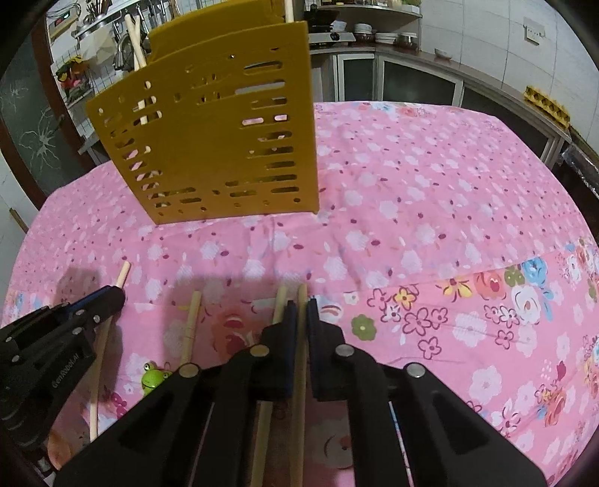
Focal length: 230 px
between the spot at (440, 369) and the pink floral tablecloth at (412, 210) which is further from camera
The pink floral tablecloth at (412, 210) sits farther back.
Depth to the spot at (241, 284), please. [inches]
Around 5.5 in.
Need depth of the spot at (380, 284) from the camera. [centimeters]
Estimated at 13.1 cm.
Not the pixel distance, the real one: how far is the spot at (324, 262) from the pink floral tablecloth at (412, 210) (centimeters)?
About 8.1 cm apart.
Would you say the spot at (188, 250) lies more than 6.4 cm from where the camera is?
Yes
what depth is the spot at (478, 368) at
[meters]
That's 0.090 m.
